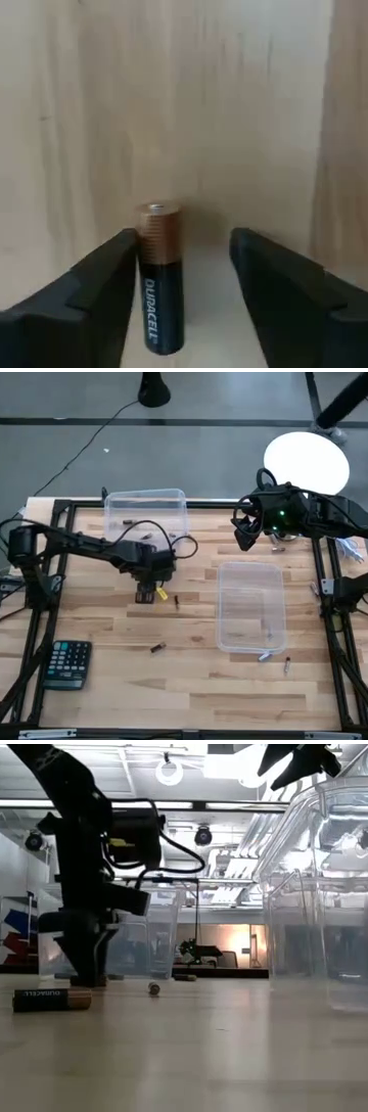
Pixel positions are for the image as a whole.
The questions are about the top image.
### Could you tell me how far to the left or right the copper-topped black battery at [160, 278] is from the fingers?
Estimate: 1.0 centimeters left.

